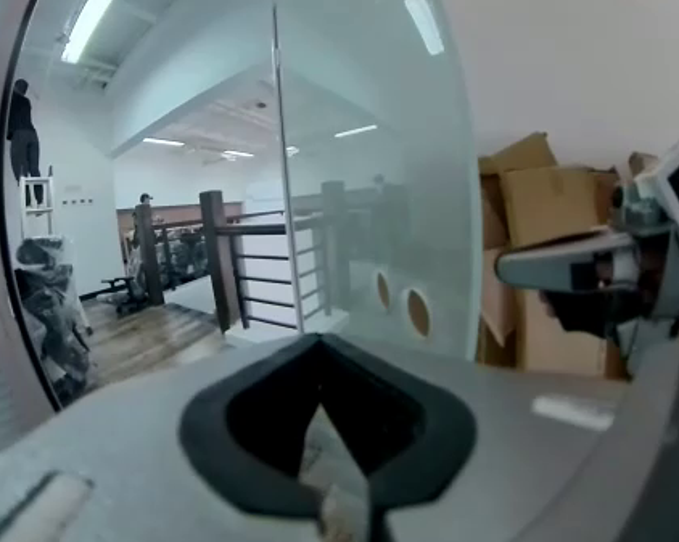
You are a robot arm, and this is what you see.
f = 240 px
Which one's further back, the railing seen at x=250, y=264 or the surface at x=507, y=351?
The railing seen at x=250, y=264
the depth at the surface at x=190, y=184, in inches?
118.6 inches
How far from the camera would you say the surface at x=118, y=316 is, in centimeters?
198.2 centimeters
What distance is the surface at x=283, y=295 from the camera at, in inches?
65.5 inches
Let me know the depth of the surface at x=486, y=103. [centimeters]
69.6 centimeters
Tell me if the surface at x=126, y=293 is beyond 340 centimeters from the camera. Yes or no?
No
